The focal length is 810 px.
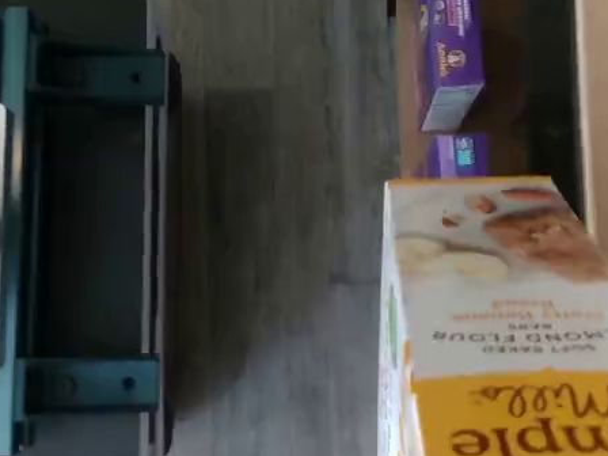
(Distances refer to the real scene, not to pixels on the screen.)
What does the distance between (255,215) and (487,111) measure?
30.3 centimetres

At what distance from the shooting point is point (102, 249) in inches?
26.14

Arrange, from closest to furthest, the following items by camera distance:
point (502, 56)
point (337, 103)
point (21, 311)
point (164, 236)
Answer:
1. point (21, 311)
2. point (164, 236)
3. point (502, 56)
4. point (337, 103)

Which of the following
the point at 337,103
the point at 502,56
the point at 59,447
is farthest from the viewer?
the point at 337,103

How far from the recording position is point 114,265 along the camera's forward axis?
0.663 m

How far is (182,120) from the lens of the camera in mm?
1014

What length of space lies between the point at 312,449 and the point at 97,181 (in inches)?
17.89

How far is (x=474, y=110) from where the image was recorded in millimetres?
930

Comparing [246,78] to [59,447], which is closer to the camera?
[59,447]

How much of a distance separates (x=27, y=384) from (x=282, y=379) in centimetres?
41.3

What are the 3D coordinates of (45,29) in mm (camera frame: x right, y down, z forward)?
(-203, -156, 654)

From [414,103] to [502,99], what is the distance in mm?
103

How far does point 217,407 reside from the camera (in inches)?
38.31

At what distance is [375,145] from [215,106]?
20.4 cm

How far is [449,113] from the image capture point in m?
0.829

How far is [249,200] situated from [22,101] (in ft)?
1.400

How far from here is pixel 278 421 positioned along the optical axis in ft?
3.181

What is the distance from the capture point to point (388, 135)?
1.005 meters

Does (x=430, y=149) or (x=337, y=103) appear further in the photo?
(x=337, y=103)

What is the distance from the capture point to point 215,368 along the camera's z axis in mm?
978

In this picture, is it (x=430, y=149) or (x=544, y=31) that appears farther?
(x=430, y=149)

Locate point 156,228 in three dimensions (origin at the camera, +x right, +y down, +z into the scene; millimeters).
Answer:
(-126, 0, 710)

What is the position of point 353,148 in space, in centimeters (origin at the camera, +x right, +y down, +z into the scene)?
(6.1, -9.8, 100.4)
